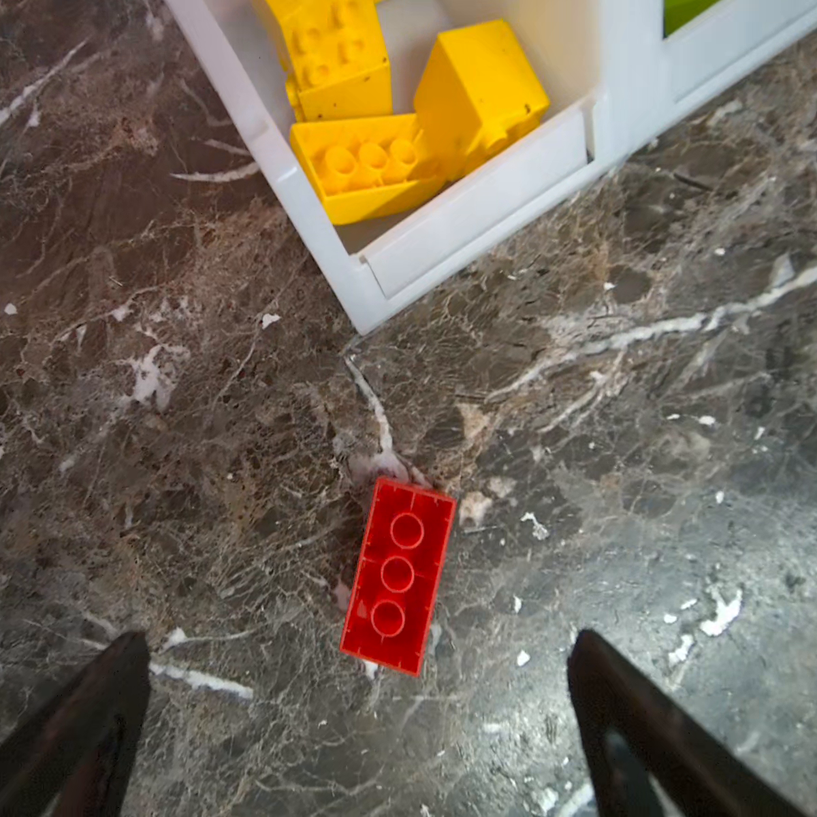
Q: How far should you strafe to line up with the yellow lego seen at (328, 38)?
A: left 10 mm
Q: how far forward along the tool axis is the yellow lego seen at (328, 38) relative to the finger tips
A: approx. 153 mm
